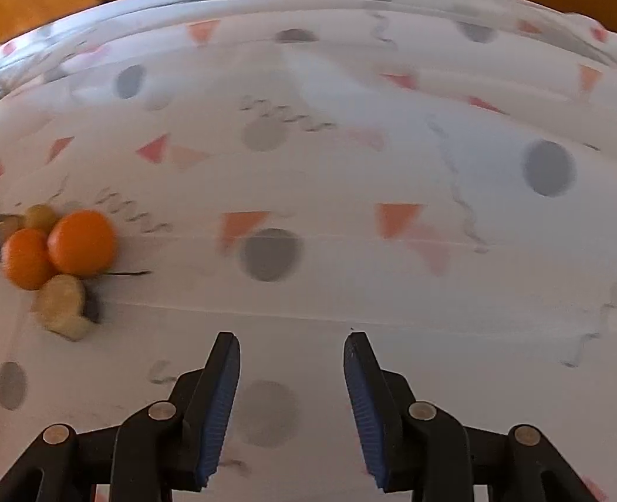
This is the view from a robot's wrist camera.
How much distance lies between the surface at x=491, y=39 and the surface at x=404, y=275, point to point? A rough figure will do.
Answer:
About 19 cm apart.
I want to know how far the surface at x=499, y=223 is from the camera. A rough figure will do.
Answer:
It's about 18 cm away.
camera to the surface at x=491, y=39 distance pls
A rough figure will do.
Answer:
About 20 cm.
